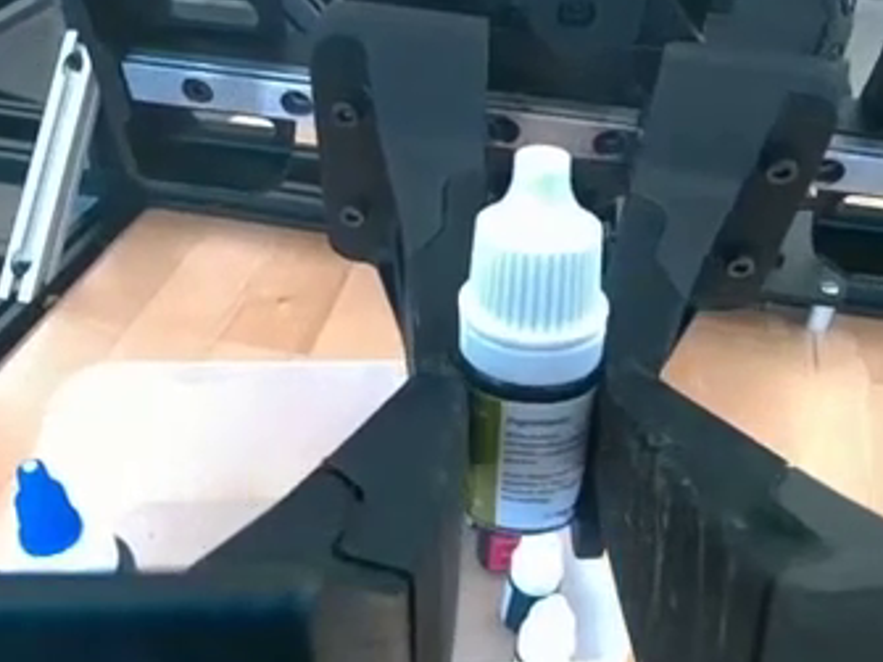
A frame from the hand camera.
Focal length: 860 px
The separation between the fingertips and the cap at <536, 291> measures 2.2 centimetres.
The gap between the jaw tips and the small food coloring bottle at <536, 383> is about 1.3 centimetres.
